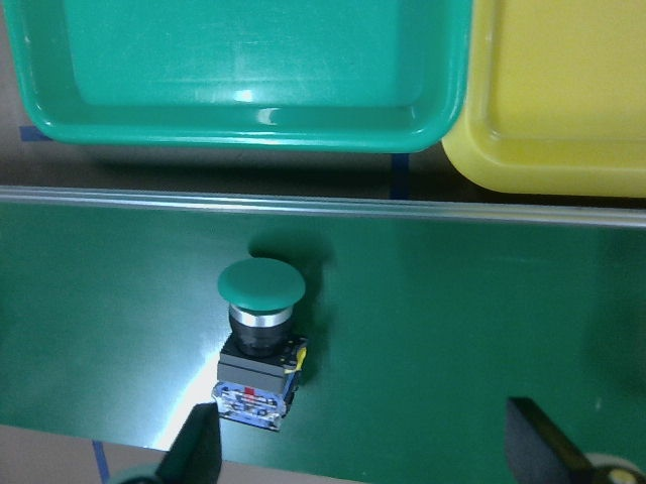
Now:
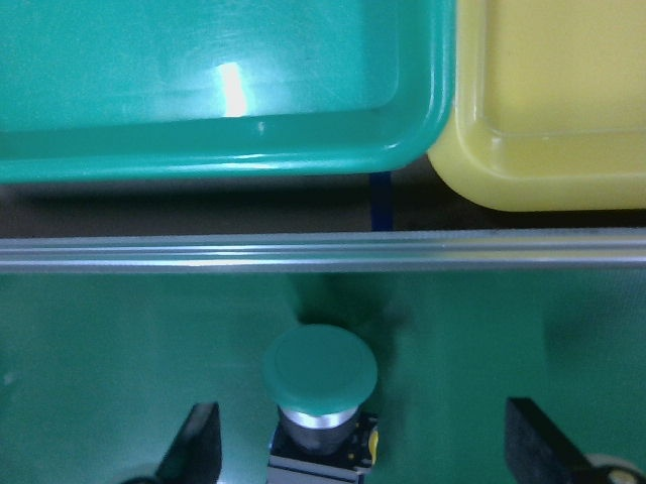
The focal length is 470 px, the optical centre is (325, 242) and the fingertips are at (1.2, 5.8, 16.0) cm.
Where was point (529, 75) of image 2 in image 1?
[525, 90]
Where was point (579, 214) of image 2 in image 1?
[563, 198]
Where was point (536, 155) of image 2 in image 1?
[528, 152]
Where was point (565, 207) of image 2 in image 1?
[551, 191]
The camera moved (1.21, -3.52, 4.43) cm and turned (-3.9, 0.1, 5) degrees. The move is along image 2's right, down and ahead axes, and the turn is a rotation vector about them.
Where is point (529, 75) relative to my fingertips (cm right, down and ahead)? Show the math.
Same point in image 1: (525, 90)
Lens distortion: small
Without the rotation = (525, 90) rotated by (3.9, -0.1, -5) degrees = (513, 37)
Shift in y = 37 − 75 = -38 px
Pixels from centre = 37 − 242 = -205 px
Depth = (focal length × move down − pixels from centre × move ahead) ÷ shift = (470 × (-3.52) − (-205) × 4.43) ÷ (-38) = (-1654.4 − (-908.15)) ÷ (-38) = -746.25 ÷ (-38) = 19.6 cm
Right of the camera = (x − centre x) × depth ÷ focal length = (529 − 325) × 19.6 ÷ 470 = 8.5 cm
Down from the camera = (y − centre y) × depth ÷ focal length = (75 − 242) × 19.6 ÷ 470 = -7.0 cm
From the fingertips = (right, down, depth) − fingertips = (8.5, -7.0, 19.6) − (1.2, 5.8, 16.0) = (7.3, -12.8, 3.6) cm
Is that point where the fingertips would close? no
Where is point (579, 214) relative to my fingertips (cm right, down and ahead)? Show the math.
Same point in image 1: (563, 198)
Lens distortion: small
Without the rotation = (563, 198) rotated by (3.9, -0.1, -5) degrees = (558, 145)
Shift in y = 145 − 214 = -69 px
Pixels from centre = 145 − 242 = -97 px
Depth = (focal length × move down − pixels from centre × move ahead) ÷ shift = (470 × (-3.52) − (-97) × 4.43) ÷ (-69) = (-1654.4 − (-429.71)) ÷ (-69) = -1224.69 ÷ (-69) = 17.7 cm
Right of the camera = (x − centre x) × depth ÷ focal length = (579 − 325) × 17.7 ÷ 470 = 9.6 cm
Down from the camera = (y − centre y) × depth ÷ focal length = (214 − 242) × 17.7 ÷ 470 = -1.1 cm
From the fingertips = (right, down, depth) − fingertips = (9.6, -1.1, 17.7) − (1.2, 5.8, 16.0) = (8.4, -6.9, 1.7) cm
Is that point where the fingertips would close? no
